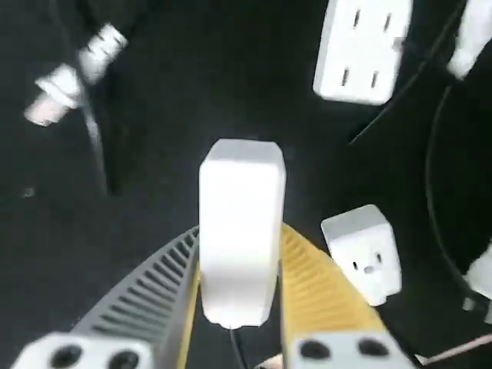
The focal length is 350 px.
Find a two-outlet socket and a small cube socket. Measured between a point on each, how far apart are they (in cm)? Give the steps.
Two-outlet socket: at (361, 50), depth ≈ 13.9 cm
Small cube socket: at (363, 250), depth ≈ 17.1 cm
Difference across the image ≈ 8.6 cm
Depth difference = 17.1 - 13.9 = 3.2 cm
Total distance = √(difference across the image² + depth difference²) = √(8.6² + 3.2²) = 9.2 cm
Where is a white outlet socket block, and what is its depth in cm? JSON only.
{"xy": [240, 262], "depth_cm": 10.3}
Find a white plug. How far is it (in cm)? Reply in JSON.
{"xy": [94, 63], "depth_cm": 15.3}
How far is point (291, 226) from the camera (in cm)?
19.0
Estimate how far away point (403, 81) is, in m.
0.162
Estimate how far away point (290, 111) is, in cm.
16.8
